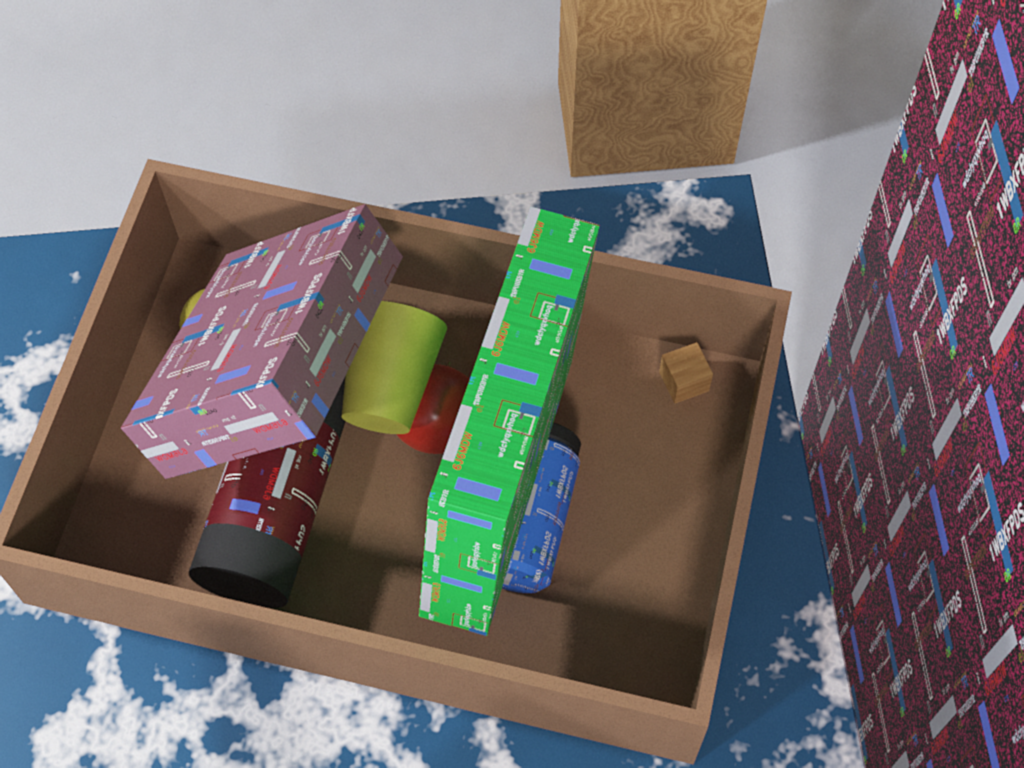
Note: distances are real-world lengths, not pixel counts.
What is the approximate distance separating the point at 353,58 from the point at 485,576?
4.811 feet

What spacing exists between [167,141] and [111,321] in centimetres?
105.1

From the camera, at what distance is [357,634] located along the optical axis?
1.30 m

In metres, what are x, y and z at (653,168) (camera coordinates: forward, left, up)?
(2.429, -0.210, 0.320)

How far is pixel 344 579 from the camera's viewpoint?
144.7 centimetres

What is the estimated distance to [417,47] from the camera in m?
2.54

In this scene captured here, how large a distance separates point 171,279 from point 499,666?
54.3cm

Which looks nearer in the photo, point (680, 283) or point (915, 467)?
point (680, 283)

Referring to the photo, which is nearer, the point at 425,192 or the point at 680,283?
the point at 680,283

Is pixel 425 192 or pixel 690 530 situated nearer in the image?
pixel 690 530

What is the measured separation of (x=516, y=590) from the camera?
143.0cm

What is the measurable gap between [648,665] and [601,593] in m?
0.08

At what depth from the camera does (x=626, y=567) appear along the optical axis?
1.45 meters

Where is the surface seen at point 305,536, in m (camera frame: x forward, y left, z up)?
(1.412, 0.178, -0.132)

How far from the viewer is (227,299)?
4.589 feet

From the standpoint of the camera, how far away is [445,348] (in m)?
1.55

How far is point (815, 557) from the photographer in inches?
57.36
